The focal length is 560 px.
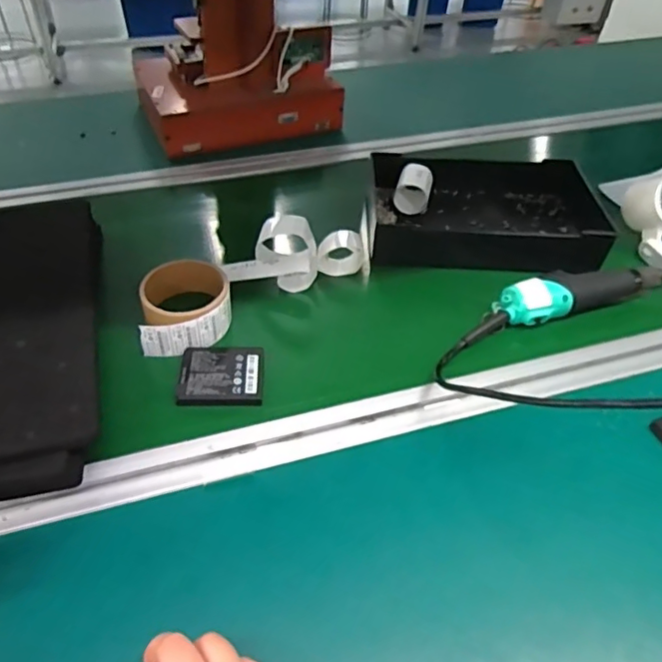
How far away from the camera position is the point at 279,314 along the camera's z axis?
1.882 feet

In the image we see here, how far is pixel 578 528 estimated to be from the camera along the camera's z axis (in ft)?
1.341

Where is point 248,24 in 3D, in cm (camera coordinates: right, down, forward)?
(-10.9, -40.1, 71.7)

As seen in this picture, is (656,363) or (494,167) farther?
(494,167)

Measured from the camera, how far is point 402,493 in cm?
42.2

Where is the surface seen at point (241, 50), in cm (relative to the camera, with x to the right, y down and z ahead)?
(-12.3, -38.1, 74.4)

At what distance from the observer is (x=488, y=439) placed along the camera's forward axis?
461 mm

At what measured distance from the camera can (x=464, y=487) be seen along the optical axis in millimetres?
427

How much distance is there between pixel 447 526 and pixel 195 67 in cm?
70.0

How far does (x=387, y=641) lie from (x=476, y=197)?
0.537 metres

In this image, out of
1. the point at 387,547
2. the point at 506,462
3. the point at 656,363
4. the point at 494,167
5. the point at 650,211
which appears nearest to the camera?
the point at 387,547

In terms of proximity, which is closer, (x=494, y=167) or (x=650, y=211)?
(x=650, y=211)

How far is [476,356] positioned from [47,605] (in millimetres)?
398

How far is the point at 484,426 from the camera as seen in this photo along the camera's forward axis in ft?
1.553

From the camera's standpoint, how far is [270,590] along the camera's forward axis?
37.1 cm

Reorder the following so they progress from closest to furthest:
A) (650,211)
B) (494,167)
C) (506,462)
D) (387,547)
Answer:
(387,547) < (506,462) < (650,211) < (494,167)

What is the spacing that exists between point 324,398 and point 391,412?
0.203 ft

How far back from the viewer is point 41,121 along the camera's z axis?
2.997 feet

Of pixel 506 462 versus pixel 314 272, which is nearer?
pixel 506 462

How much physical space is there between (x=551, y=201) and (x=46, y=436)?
63.4cm

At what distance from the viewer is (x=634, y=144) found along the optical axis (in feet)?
5.878

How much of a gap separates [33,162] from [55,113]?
0.093 meters

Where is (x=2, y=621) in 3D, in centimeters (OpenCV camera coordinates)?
(-21.3, 18.8, 35.3)
